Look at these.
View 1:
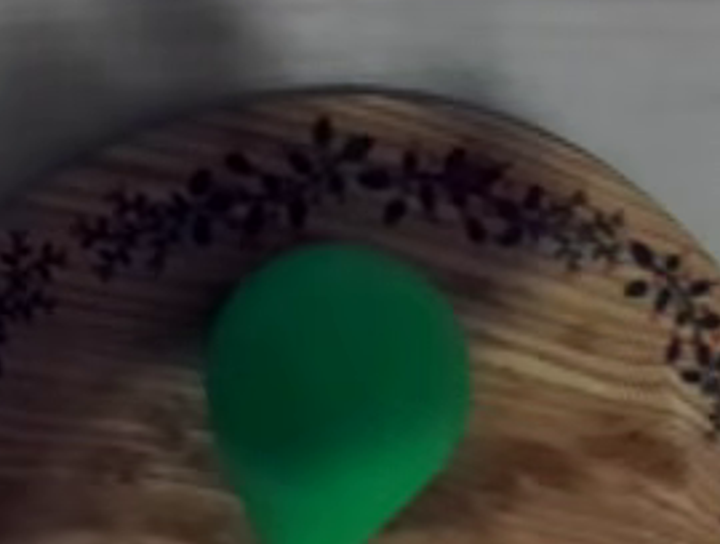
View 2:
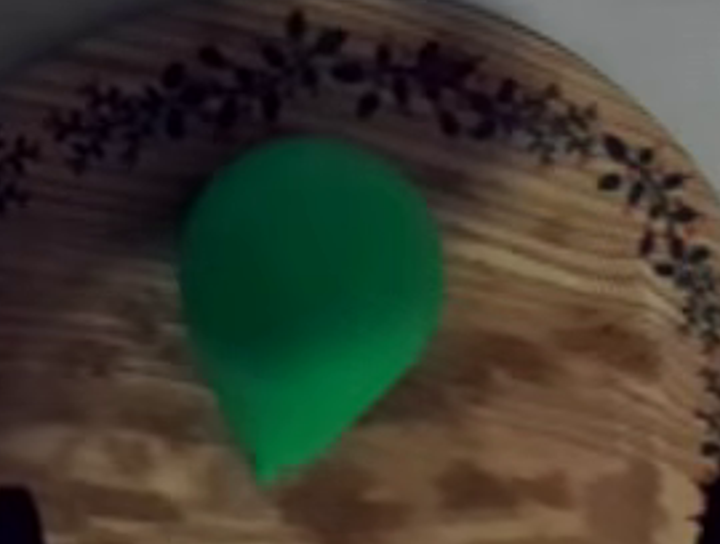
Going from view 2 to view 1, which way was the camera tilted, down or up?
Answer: up
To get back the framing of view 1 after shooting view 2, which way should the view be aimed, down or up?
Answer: up
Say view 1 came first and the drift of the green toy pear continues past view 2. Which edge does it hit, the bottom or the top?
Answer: the top
